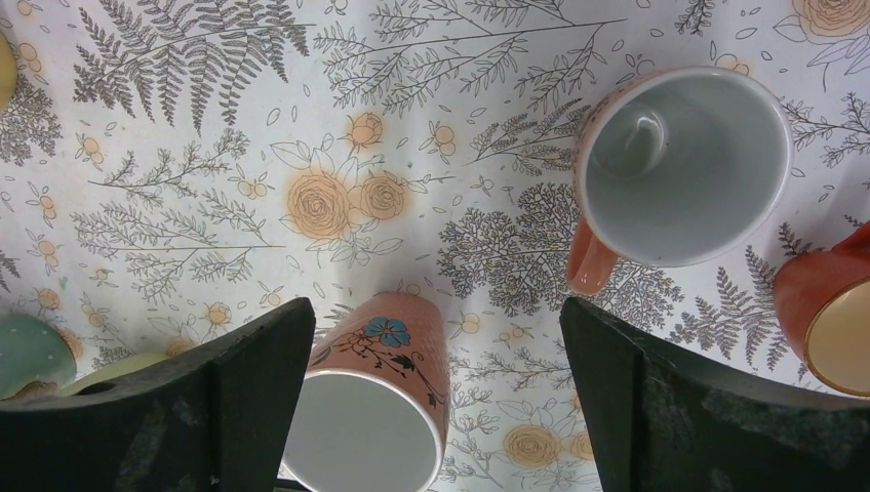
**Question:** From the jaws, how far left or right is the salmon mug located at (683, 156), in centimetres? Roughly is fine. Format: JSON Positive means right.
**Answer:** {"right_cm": 12}

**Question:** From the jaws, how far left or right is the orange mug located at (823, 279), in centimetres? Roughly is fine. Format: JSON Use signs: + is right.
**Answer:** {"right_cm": 18}

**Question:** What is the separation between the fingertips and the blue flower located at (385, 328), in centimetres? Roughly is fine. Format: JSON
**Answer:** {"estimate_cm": 8}

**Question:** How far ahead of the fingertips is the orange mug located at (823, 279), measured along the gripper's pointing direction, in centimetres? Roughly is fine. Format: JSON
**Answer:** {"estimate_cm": 4}

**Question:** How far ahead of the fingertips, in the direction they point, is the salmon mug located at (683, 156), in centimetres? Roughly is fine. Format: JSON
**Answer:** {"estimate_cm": 9}

